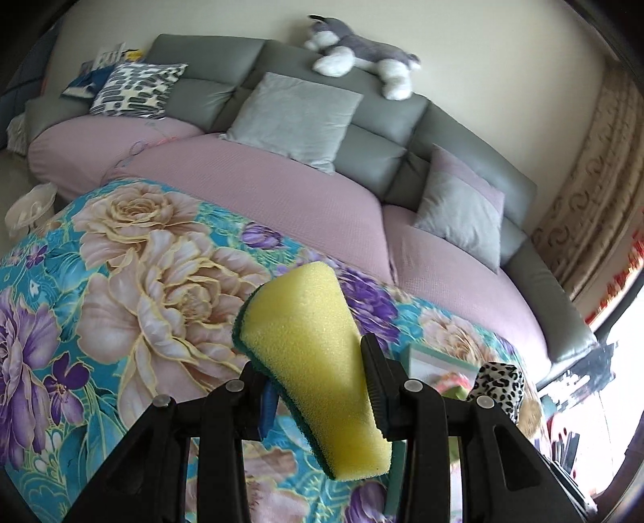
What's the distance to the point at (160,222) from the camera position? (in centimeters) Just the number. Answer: 31.9
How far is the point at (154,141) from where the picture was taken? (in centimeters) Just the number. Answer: 57.1
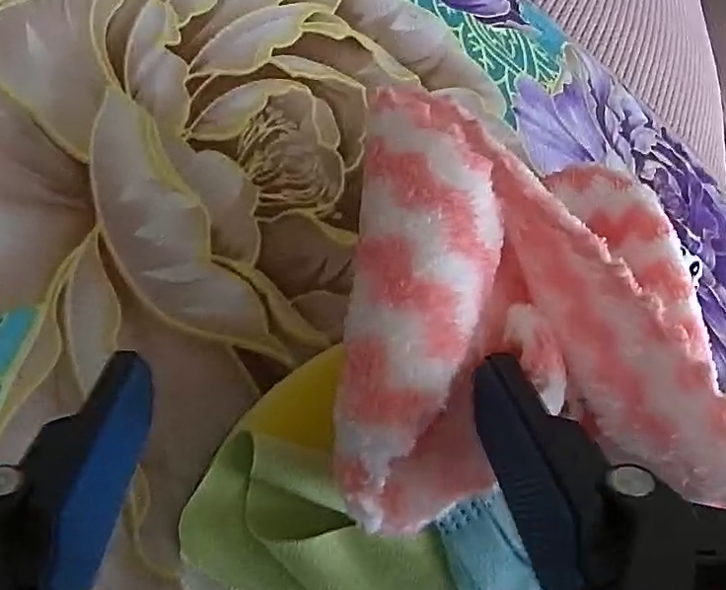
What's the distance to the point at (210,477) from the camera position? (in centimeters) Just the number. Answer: 13.1
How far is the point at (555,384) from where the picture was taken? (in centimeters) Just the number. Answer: 12.6
